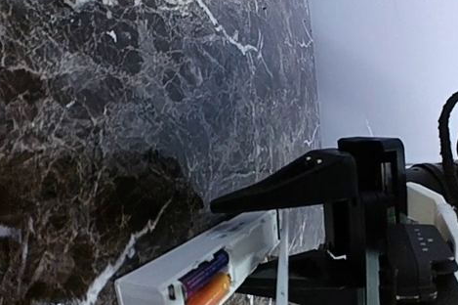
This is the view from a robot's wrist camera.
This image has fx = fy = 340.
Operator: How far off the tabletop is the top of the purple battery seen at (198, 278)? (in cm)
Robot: About 2.4 cm
